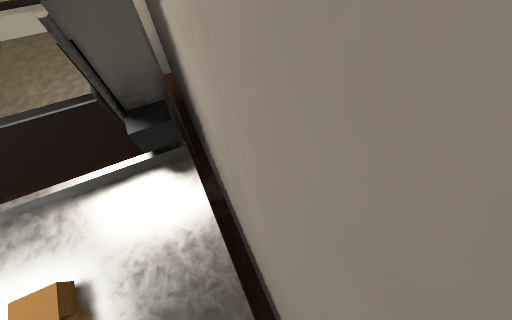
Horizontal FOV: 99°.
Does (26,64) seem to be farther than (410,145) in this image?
Yes

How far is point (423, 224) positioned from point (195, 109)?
1.208 meters

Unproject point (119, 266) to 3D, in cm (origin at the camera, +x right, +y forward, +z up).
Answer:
(-67.3, 108.3, -52.5)

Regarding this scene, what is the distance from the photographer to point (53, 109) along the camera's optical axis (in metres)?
1.532

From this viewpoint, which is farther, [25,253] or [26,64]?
[26,64]

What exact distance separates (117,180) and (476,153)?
1497 millimetres

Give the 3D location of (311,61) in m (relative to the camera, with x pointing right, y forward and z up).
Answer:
(0.030, 0.120, 0.054)

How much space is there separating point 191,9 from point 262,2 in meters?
0.269

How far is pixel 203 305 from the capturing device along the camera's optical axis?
1028 millimetres

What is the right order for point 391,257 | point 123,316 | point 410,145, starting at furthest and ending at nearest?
1. point 123,316
2. point 391,257
3. point 410,145

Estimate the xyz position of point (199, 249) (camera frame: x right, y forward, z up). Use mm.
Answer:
(-292, 1134, -462)

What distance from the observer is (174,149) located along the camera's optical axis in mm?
1274

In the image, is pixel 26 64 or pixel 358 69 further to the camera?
pixel 26 64

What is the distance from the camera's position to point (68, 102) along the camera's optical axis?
1.537 metres

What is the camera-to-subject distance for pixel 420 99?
74mm

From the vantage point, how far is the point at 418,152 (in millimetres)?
82

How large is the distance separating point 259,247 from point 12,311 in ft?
3.474

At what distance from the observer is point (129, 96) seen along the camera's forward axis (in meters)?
1.074

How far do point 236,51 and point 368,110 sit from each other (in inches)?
6.82

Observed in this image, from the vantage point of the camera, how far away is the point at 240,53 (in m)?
0.218

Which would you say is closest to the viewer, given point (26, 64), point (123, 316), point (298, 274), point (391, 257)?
point (391, 257)

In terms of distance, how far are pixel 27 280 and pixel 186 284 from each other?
747 mm

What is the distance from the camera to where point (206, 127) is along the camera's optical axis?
95.7 centimetres
